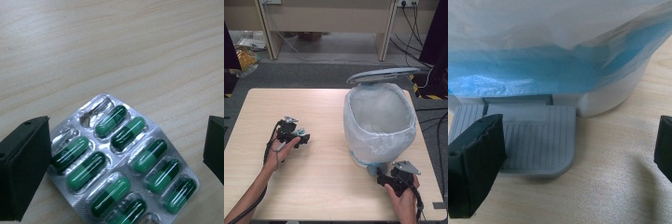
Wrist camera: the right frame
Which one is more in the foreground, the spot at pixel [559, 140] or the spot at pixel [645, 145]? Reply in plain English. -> the spot at pixel [559, 140]
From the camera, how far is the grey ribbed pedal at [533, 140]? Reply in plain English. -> Its depth is about 9.4cm.
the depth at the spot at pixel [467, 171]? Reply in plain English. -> 6.1cm or so.
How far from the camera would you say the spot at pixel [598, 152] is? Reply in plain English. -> The spot at pixel [598, 152] sits about 11.6cm away.
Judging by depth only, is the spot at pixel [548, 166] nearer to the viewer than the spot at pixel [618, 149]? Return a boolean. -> true
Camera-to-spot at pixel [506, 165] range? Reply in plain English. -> About 8.9cm from the camera.
